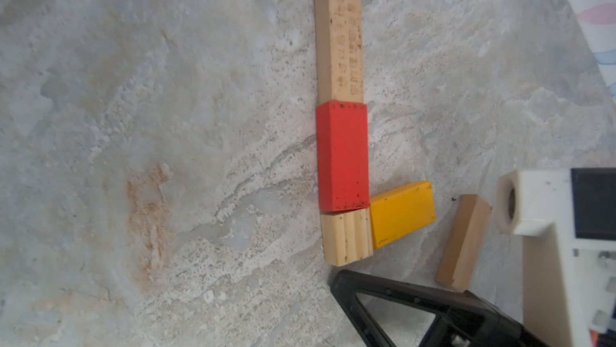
Width of the red block located at (342, 118) please. 3 centimetres
Estimate depth: the short wooden block located at (345, 228). 17 centimetres
Can you tell me whether the yellow block located at (403, 208) or the red block located at (342, 118) is closer to the camera? The red block
